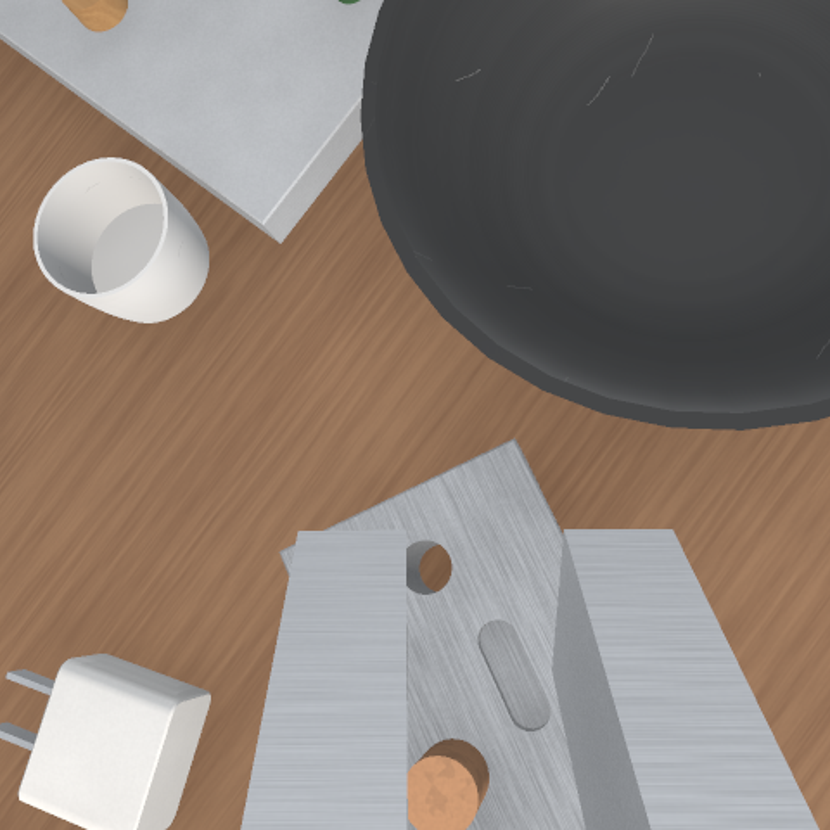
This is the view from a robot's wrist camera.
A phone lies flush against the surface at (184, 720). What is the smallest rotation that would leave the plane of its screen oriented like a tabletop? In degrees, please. 90
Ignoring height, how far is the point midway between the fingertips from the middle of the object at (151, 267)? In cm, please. 12.6
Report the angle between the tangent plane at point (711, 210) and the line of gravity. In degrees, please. 90
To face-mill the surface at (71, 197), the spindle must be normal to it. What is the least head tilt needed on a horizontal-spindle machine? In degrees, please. 1
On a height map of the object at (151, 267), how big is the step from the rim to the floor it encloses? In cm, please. 2.2
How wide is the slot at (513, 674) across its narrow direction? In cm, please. 0.8
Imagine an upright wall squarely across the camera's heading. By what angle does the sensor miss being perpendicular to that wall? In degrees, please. 15
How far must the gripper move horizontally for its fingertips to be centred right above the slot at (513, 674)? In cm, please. 1.5
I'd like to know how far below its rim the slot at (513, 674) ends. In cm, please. 0.4
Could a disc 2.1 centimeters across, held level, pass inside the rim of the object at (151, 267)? Yes
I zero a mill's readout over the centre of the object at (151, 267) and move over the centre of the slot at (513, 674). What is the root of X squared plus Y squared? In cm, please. 13.6
